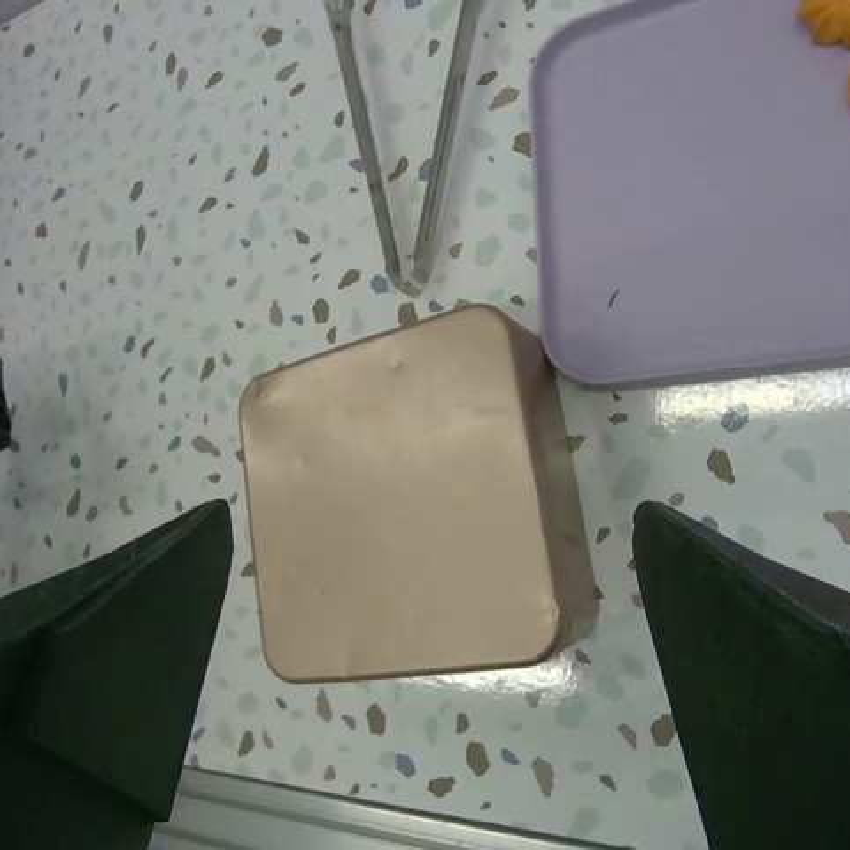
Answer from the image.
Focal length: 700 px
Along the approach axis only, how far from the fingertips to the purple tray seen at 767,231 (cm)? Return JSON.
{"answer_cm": 22.8}

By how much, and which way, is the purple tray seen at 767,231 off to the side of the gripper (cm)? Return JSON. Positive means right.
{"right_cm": 17.2}

